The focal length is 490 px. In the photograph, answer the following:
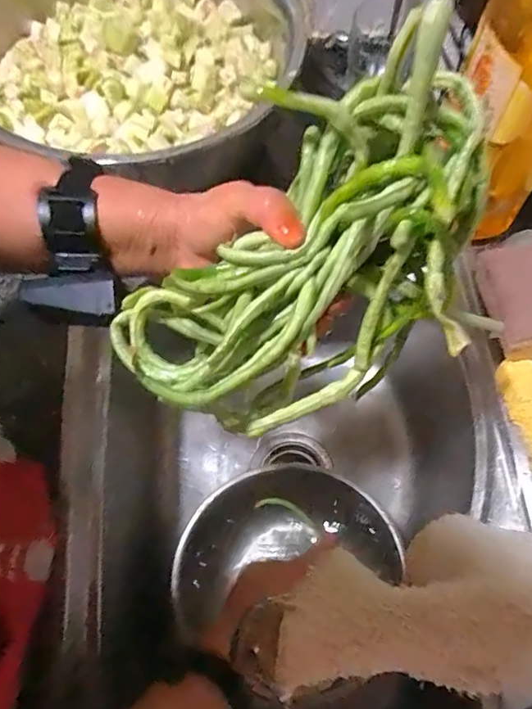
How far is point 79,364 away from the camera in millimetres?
466

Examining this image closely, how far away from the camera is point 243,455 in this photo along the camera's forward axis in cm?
63.6

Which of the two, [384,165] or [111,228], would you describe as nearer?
[384,165]

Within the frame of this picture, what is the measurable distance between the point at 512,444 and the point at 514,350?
87 mm

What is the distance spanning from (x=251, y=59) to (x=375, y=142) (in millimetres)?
359

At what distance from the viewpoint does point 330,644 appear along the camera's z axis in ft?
0.573

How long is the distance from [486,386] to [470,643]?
360 millimetres

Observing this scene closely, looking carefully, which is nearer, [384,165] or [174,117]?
[384,165]

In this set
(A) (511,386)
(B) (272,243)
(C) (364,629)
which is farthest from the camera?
(A) (511,386)

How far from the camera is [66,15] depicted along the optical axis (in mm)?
603

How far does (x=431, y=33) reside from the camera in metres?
0.230

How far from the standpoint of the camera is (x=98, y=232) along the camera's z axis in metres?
0.347

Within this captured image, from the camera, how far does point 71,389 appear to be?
1.502 ft

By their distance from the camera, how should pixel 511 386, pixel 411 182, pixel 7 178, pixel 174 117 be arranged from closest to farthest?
pixel 411 182
pixel 7 178
pixel 511 386
pixel 174 117

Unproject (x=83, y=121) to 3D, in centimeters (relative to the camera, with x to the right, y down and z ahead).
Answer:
(-17.6, -21.8, 53.5)

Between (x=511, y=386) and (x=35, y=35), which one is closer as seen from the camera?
(x=511, y=386)

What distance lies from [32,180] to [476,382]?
0.399m

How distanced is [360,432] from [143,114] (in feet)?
1.428

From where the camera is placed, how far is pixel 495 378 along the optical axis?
451mm

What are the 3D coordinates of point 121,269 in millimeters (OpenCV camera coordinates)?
(-100, -54, 364)

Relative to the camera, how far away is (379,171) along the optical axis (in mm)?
265

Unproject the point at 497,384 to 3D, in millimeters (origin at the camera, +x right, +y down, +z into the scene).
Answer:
(218, 32, 450)

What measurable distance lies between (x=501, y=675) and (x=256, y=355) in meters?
0.210
